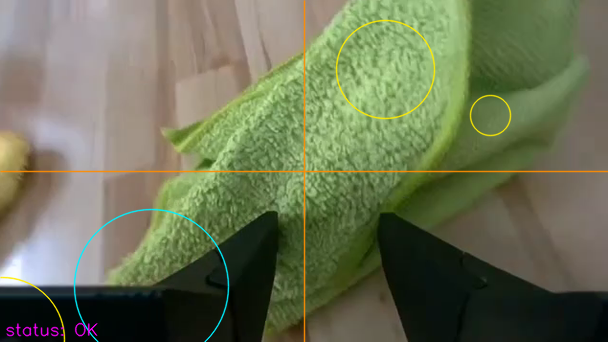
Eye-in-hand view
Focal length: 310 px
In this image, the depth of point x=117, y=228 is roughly 155 mm.
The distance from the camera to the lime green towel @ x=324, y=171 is 100 mm.
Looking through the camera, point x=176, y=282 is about 59 mm away.
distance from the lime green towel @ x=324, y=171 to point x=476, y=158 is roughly 54 mm
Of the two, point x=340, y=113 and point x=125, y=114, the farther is point x=125, y=114.
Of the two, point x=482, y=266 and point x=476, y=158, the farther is point x=476, y=158.
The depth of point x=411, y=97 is 98 mm.
